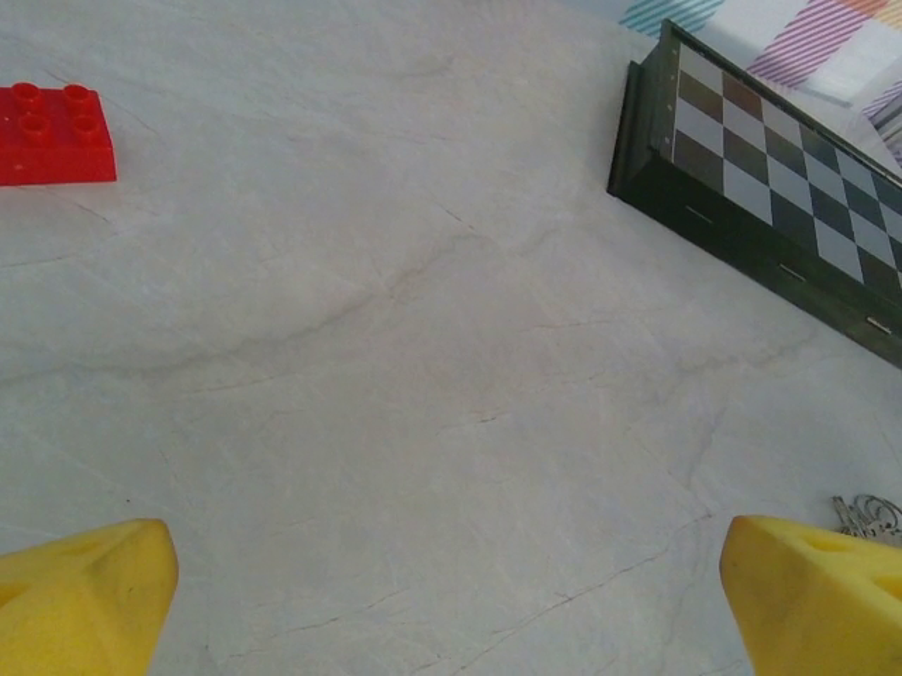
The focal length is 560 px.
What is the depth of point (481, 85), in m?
0.366
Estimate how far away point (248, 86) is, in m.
0.283
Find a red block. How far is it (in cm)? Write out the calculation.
Pixel: (54, 134)
Edges: (58, 89), (58, 182)
Size in the image = 182 - 89 = 93 px
Physical size ≈ 3.5 cm
Distance from the camera = focal length * physical size / size in the image = 560 * 3.5 / 93 = 21.1 cm
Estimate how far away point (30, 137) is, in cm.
20.1
